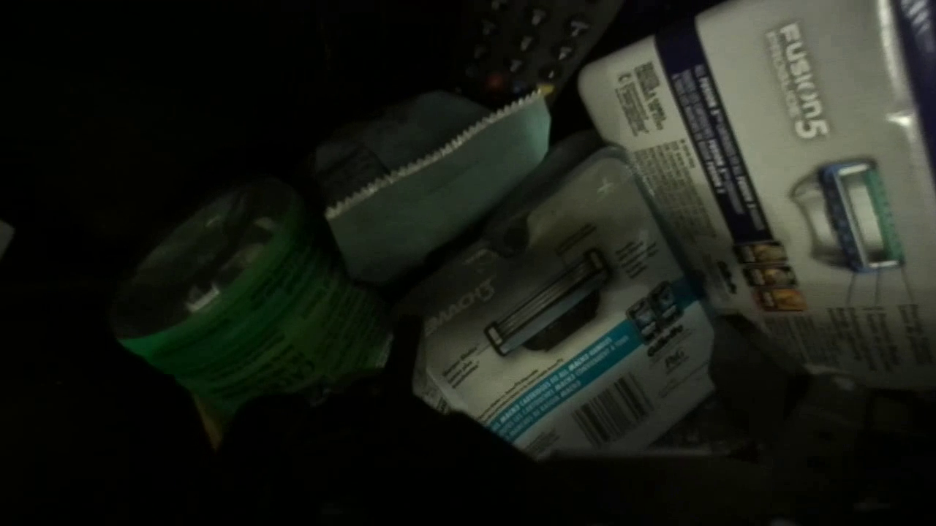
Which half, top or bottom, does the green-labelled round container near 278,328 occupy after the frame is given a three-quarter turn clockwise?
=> bottom
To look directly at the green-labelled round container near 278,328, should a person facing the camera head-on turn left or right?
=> right
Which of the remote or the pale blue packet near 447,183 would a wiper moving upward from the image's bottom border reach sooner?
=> the pale blue packet
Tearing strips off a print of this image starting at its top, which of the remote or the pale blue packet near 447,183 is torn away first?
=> the remote
